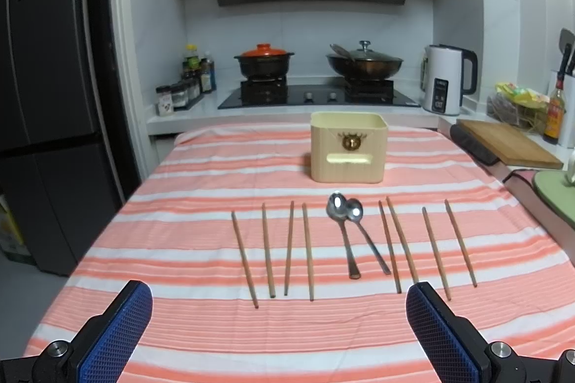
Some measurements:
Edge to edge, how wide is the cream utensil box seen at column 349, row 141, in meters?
about 0.158 m
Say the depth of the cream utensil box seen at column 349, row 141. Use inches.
about 23.5 in
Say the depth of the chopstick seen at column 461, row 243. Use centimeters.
about 43.8 cm
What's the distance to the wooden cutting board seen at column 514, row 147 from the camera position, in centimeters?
about 60.2 cm
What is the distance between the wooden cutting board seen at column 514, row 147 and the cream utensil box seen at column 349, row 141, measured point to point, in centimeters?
about 46.5 cm
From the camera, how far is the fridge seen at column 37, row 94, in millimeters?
about 896 mm
